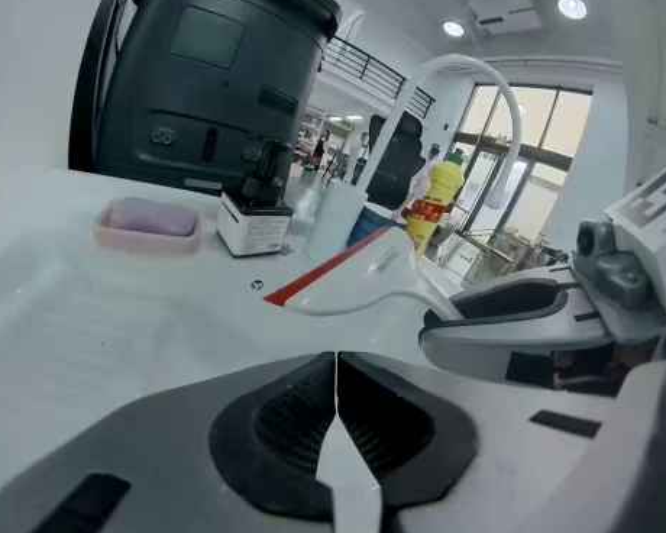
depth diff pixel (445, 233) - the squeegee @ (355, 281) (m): 2.67
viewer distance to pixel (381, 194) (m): 1.42
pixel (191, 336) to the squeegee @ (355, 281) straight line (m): 0.24
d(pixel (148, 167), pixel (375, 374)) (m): 0.61
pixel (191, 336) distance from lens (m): 0.24
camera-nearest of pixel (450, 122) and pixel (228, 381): pixel (228, 381)
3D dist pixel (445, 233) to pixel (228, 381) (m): 3.18
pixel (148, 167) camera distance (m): 0.39
